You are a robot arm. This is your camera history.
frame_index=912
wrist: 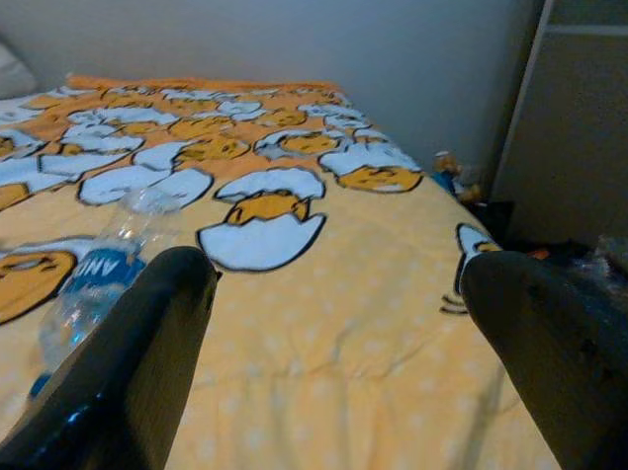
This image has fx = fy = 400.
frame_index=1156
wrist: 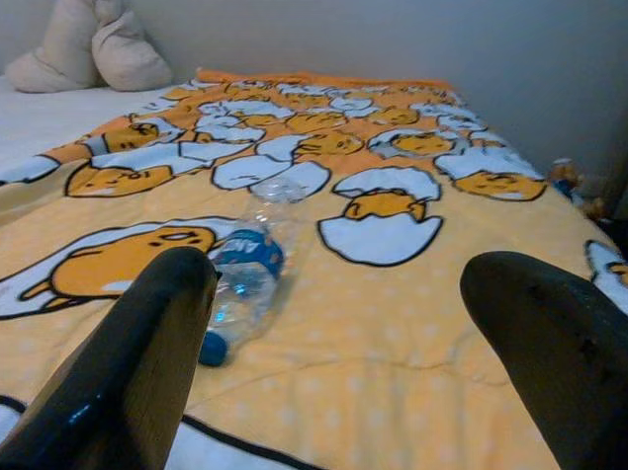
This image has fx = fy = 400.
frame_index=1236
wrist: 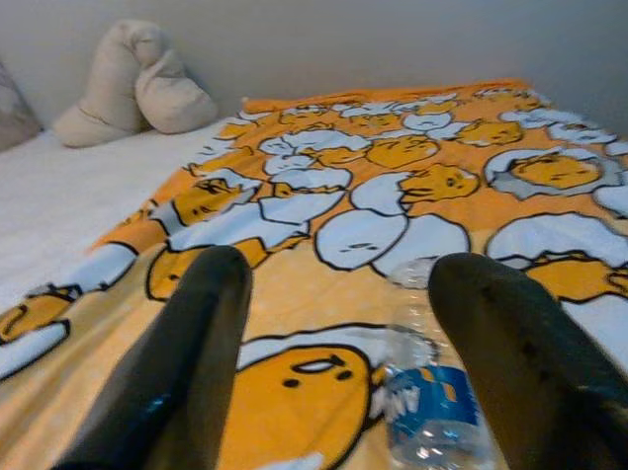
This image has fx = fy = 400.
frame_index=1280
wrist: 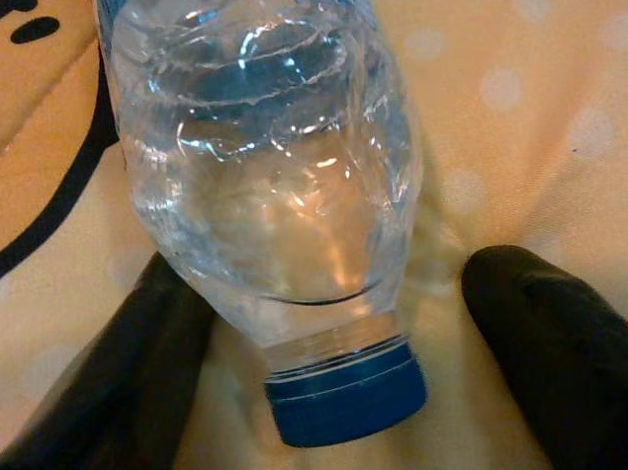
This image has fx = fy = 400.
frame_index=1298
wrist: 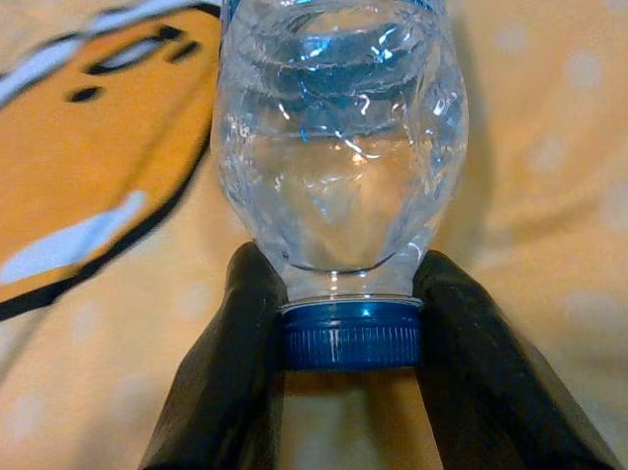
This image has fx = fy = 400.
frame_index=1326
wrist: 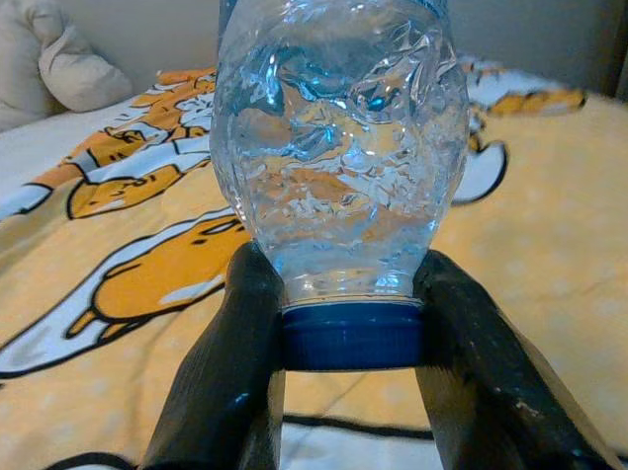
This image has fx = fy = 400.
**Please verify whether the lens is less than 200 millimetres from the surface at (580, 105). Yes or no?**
no

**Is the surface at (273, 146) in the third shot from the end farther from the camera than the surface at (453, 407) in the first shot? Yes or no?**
no

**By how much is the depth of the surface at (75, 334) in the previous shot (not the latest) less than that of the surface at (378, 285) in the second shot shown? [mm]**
244 millimetres

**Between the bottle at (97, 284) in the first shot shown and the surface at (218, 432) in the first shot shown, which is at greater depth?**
the bottle at (97, 284) in the first shot shown

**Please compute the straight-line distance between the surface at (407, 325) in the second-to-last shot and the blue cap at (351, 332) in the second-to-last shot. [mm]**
12 millimetres

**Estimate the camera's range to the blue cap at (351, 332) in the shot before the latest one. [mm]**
75 millimetres

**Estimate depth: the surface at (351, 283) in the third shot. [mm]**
397 millimetres

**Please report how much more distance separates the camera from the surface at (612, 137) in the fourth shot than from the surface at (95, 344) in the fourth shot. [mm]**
35 millimetres

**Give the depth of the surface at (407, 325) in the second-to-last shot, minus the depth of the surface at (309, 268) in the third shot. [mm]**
-355 millimetres

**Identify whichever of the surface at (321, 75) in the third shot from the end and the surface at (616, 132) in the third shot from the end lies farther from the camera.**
the surface at (616, 132) in the third shot from the end

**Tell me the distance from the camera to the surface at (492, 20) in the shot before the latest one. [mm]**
127 millimetres

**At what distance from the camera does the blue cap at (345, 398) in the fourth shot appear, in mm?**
69 millimetres

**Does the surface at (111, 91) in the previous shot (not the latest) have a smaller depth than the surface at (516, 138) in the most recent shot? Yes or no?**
yes

